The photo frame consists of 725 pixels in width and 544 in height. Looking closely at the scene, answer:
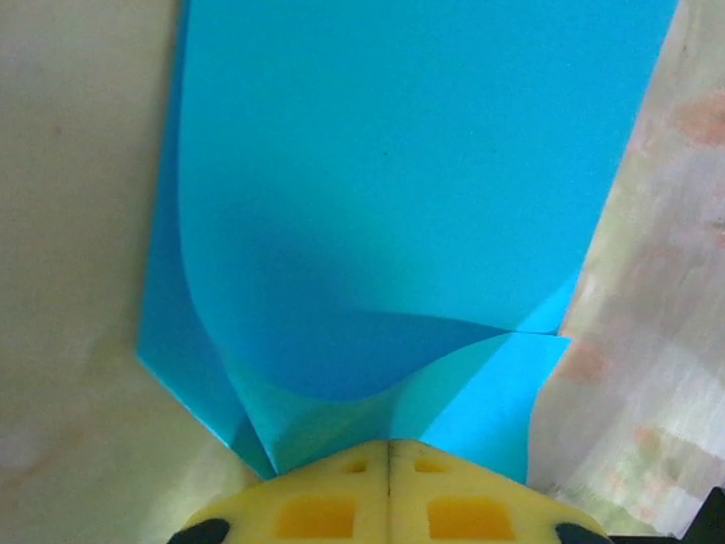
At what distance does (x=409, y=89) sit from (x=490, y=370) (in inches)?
2.48

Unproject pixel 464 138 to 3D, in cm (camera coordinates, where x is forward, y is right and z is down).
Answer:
(8.3, 1.7, -2.1)

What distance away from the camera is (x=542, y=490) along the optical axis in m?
0.16

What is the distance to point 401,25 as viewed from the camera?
0.07 meters

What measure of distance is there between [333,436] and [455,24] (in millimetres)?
65

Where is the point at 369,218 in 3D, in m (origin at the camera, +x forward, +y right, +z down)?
(0.075, 0.001, -0.008)

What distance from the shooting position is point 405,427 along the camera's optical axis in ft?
0.31

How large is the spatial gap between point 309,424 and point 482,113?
0.06 metres

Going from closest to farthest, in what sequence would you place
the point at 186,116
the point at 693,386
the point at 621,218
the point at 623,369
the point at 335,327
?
1. the point at 186,116
2. the point at 335,327
3. the point at 621,218
4. the point at 623,369
5. the point at 693,386

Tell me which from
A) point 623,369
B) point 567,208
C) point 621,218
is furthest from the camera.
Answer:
point 623,369

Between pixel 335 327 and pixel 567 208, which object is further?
pixel 567 208

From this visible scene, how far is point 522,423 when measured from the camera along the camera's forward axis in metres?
0.13

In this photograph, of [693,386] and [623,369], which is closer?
[623,369]

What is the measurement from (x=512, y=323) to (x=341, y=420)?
4.6 cm

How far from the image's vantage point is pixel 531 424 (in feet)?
0.45

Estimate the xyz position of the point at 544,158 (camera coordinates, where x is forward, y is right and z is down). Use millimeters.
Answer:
(101, 36, -22)

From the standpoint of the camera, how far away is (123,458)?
6.0 cm

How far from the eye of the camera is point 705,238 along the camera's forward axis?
0.20 metres

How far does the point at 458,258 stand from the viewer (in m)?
0.09

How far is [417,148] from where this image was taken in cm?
7.7

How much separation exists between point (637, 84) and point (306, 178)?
0.09 meters

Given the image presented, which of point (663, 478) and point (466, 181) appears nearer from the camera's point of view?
point (466, 181)

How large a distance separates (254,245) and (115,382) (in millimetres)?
21
